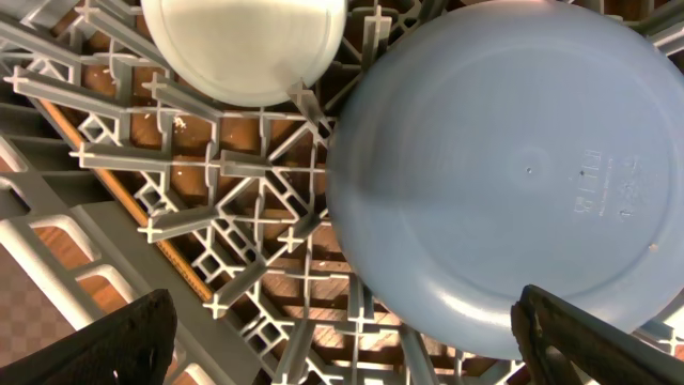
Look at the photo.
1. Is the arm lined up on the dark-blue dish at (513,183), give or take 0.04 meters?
no
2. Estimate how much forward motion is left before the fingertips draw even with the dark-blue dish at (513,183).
roughly 7.2 centimeters
